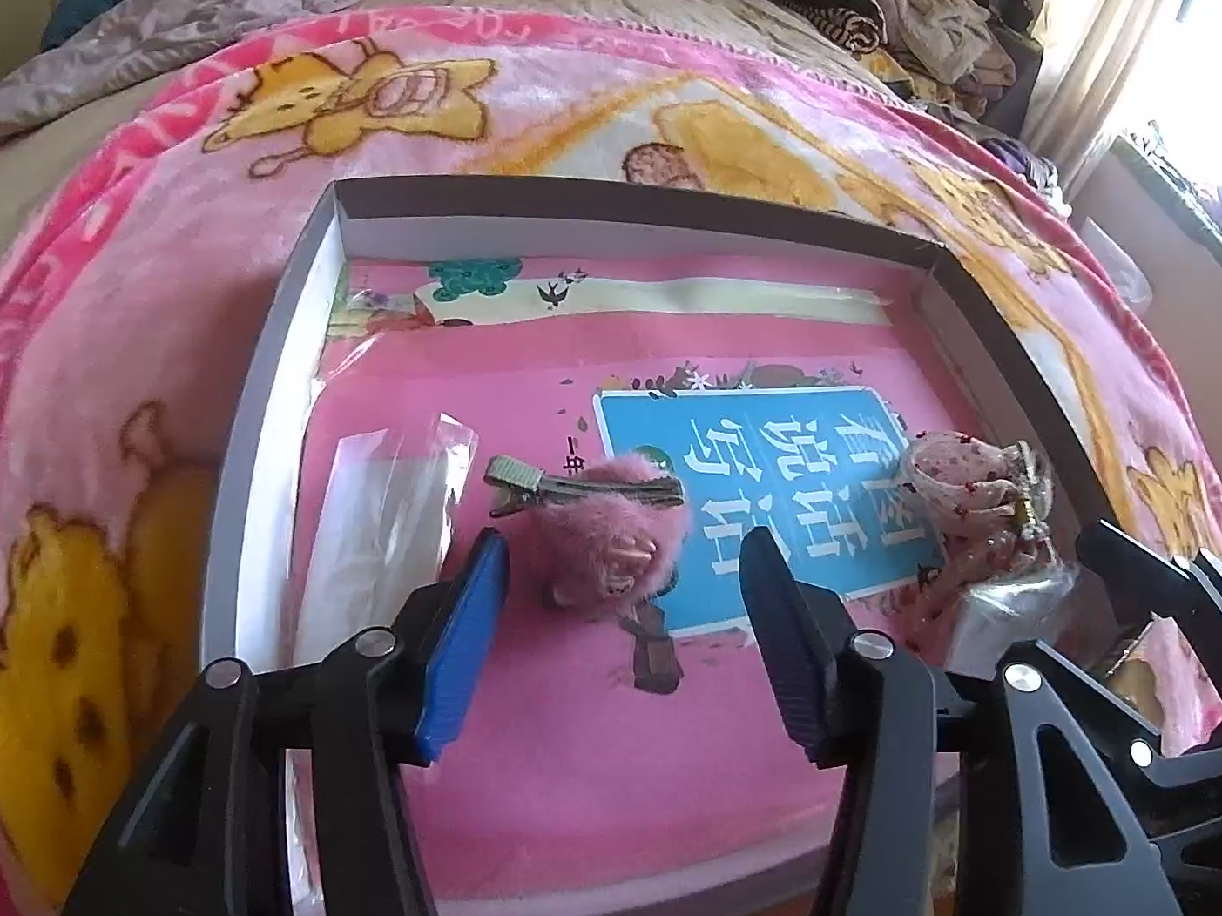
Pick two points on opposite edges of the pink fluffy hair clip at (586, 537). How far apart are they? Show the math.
Physical size: about 3.3 cm
Edge pixels: (586, 469), (588, 608)
Size in pixels = sqrt((588 - 586)^2 + (608 - 469)^2) = 139 px
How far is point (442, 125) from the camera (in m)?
0.274
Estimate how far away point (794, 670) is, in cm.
7.9
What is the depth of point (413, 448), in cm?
13.3
